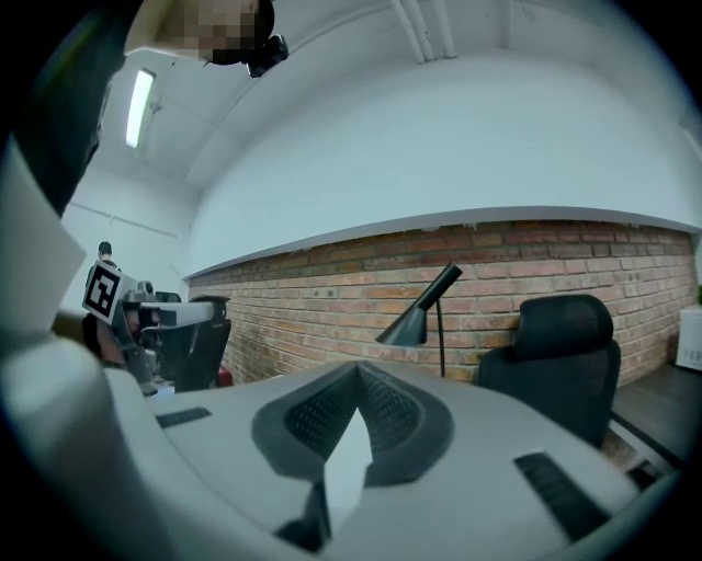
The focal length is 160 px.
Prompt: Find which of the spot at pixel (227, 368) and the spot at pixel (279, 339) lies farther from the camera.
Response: spot at pixel (227, 368)

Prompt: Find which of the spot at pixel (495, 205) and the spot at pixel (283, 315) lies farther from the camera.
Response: spot at pixel (283, 315)

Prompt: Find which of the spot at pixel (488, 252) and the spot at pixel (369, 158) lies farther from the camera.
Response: spot at pixel (369, 158)

